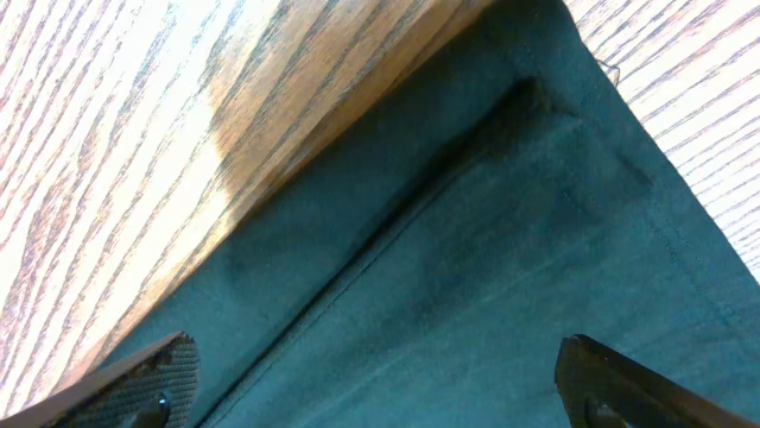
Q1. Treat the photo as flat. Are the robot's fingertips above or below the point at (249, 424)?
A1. above

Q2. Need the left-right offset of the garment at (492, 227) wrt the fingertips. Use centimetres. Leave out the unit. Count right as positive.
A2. +4.6

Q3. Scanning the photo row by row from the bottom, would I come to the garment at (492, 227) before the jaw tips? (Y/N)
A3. N

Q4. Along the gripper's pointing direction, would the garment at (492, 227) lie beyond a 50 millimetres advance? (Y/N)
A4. Y

